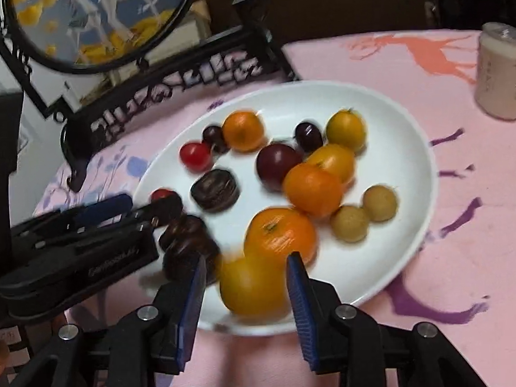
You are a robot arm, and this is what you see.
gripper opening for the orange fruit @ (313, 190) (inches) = 1.5
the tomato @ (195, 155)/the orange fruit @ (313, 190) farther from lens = tomato
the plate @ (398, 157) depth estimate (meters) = 0.194
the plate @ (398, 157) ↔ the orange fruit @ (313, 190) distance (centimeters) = 9.0
